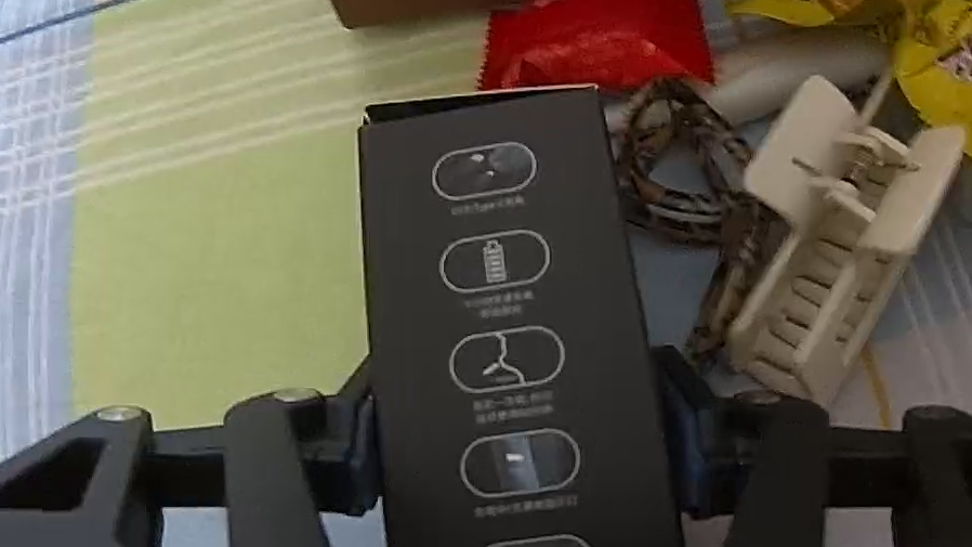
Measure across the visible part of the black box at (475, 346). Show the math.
Actual size ≈ 4.1 cm
Opposite edges: (371, 356), (644, 331)
Size in pixels = √((644 − 371)² + (356 − 331)²) = 274 px
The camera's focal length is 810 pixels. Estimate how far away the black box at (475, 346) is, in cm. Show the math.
Depth = focal length × actual size ÷ size in pixels = 810 × 4.1 ÷ 274 = 12.1 cm
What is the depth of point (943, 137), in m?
0.160
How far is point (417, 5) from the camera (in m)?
0.236
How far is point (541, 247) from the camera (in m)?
0.122
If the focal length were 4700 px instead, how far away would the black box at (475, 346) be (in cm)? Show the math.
Depth = focal length × actual size ÷ size in pixels = 4700 × 4.1 ÷ 274 = 70.3 cm
